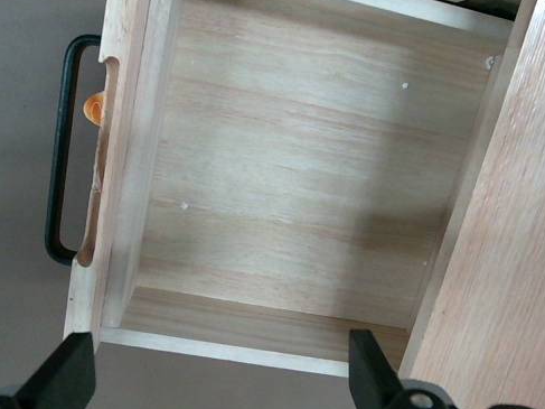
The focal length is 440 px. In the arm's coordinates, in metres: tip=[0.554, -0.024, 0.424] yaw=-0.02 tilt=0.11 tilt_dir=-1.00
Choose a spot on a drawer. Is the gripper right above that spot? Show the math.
Drawer: pixel (292, 160)
Going straight down, the gripper lands at: (218, 174)
Gap right in the picture ≈ 0.064 m
Gap up in the picture ≈ 0.011 m
Picture right, in the arm's axes = (cos(yaw), sin(yaw)) = (cos(-0.02), sin(-0.02)) = (1.000, -0.020)
Picture up, in the arm's axes = (-sin(yaw), cos(yaw)) = (0.020, 1.000)
Move = gap right * picture right + gap up * picture up = 0.064 * (1.000, -0.020) + 0.011 * (0.020, 1.000) = (0.064, 0.010) m
New position = tip + move = (0.554, -0.024) + (0.064, 0.010) = (0.618, -0.014) m
Length of the move = sqrt(0.064^2 + 0.010^2) = 0.065 m
Lined up (within 0.02 m)? 0.065 >= 0.02, so no
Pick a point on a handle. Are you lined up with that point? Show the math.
Handle: pixel (60, 150)
Going straight down, the gripper lands at: (218, 174)
Gap right in the picture ≈ -0.110 m
Gap up in the picture ≈ 0.034 m
Picture right, in the arm's axes = (cos(yaw), sin(yaw)) = (cos(-0.02), sin(-0.02)) = (1.000, -0.020)
Picture up, in the arm's axes = (-sin(yaw), cos(yaw)) = (0.020, 1.000)
Move = gap right * picture right + gap up * picture up = -0.110 * (1.000, -0.020) + 0.034 * (0.020, 1.000) = (-0.109, 0.036) m
New position = tip + move = (0.554, -0.024) + (-0.109, 0.036) = (0.445, 0.012) m
Length of the move = sqrt((-0.109)^2 + 0.036^2) = 0.115 m
Lined up (within 0.02 m)? 0.115 >= 0.02, so no
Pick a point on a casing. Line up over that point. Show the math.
Casing: pixel (527, 217)
Going straight down, the gripper lands at: (218, 174)
Gap right in the picture ≈ 0.191 m
Gap up in the picture ≈ -0.001 m
Picture right, in the arm's axes = (cos(yaw), sin(yaw)) = (cos(-0.02), sin(-0.02)) = (1.000, -0.020)
Picture up, in the arm's axes = (-sin(yaw), cos(yaw)) = (0.020, 1.000)
Move = gap right * picture right + gap up * picture up = 0.191 * (1.000, -0.020) + (-0.001) * (0.020, 1.000) = (0.191, -0.005) m
New position = tip + move = (0.554, -0.024) + (0.191, -0.005) = (0.745, -0.029) m
Length of the move = sqrt(0.191^2 + (-0.005)^2) = 0.191 m
Already lined up (within 0.02 m)? 0.191 >= 0.02, so no
